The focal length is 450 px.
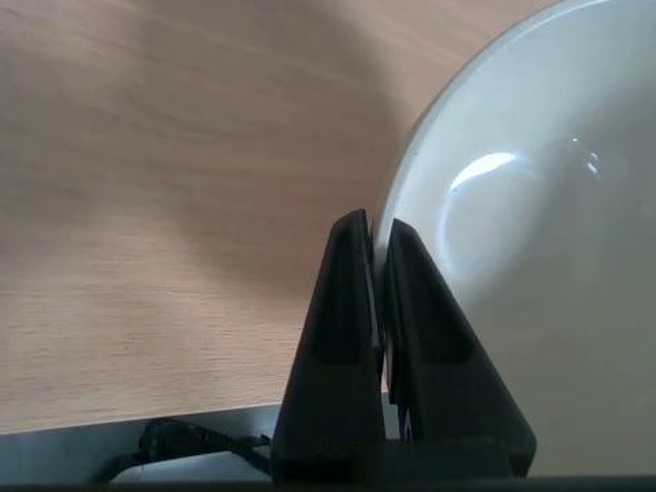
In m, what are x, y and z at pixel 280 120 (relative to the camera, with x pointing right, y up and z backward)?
(-0.016, 0.044, -0.156)

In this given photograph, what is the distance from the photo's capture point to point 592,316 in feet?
0.58

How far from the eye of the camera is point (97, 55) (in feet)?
0.41

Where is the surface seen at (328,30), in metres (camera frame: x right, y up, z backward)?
(0.000, 0.086, -0.177)

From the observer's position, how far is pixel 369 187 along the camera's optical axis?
175 millimetres

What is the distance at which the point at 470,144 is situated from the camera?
15.7 centimetres

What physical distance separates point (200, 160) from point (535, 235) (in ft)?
0.43

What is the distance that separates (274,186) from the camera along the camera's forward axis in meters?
0.15

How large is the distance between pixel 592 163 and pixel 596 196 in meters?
0.01

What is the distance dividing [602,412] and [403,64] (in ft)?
0.54

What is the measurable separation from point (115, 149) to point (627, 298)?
0.634 ft

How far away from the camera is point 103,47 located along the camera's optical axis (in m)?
0.13

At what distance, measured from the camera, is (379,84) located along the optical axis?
187mm

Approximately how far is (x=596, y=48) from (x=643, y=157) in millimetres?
54

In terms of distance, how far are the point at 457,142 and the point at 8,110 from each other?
0.13m

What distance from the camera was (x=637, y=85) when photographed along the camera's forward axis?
14.7cm

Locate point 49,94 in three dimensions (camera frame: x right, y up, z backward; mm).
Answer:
(-73, 40, -118)

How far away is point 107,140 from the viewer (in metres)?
0.12
